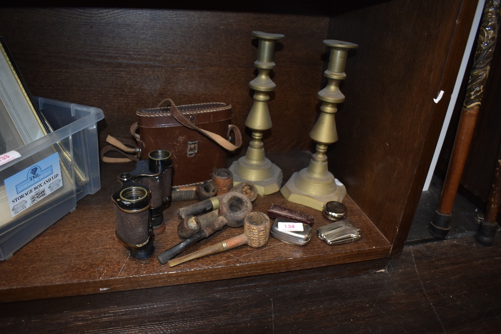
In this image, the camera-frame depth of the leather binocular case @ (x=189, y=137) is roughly 81.6 centimetres.
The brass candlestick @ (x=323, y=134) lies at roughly 80.9 centimetres from the camera.
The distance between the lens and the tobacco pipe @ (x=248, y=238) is 72.5 centimetres.
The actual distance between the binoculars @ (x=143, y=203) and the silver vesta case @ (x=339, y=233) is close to 29.7 centimetres.
